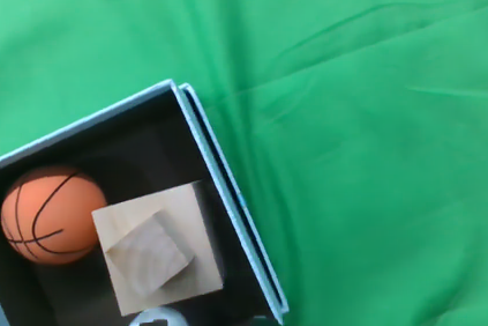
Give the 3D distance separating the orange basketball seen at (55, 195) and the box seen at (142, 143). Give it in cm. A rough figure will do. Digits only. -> 7
